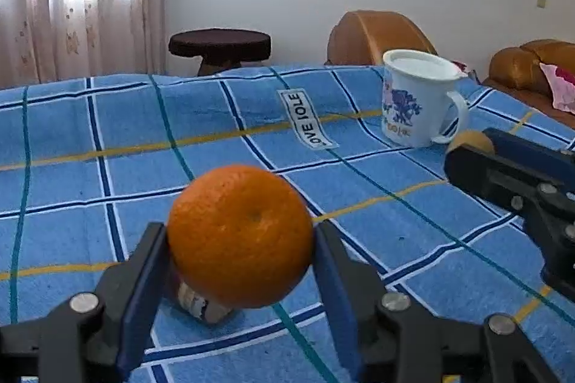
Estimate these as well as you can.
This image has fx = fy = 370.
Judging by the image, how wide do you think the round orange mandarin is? 44 mm
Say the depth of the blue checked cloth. 327 mm
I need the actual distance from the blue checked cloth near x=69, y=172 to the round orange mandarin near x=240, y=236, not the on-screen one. 280 mm
